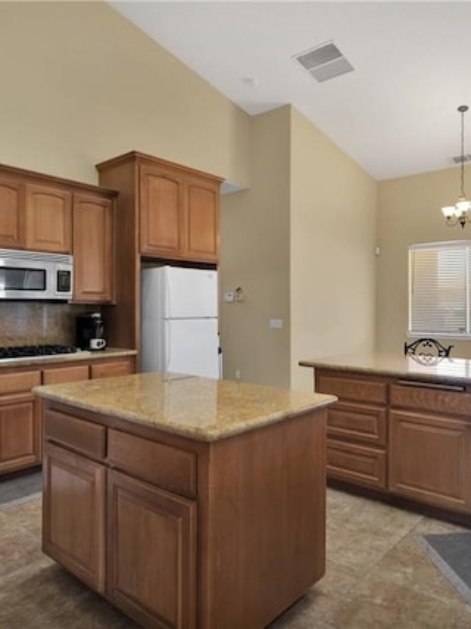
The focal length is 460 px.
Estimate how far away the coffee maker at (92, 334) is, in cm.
429.9
